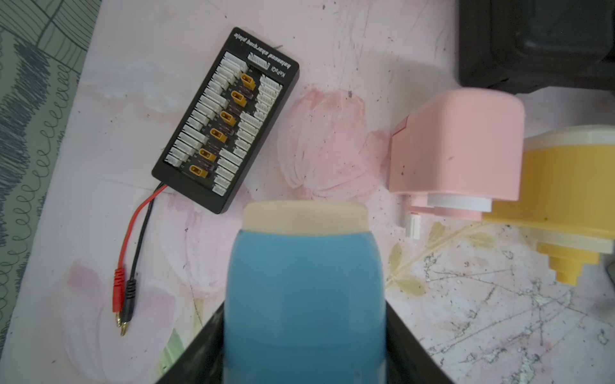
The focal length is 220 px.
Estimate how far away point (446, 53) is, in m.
0.212
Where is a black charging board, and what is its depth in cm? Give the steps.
Pixel: (197, 176)
Edges: (185, 196), (271, 46)
Apparent size = sqrt((271 - 185)^2 + (196 - 46)^2) = 173 px
Actual size ≈ 14.2 cm
Depth = focal length * actual size / apparent size = 220 * 14.2 / 173 = 18.1 cm
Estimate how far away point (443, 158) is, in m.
0.129
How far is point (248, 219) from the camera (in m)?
0.071
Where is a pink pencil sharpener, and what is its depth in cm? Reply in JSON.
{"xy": [458, 141], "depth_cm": 12.8}
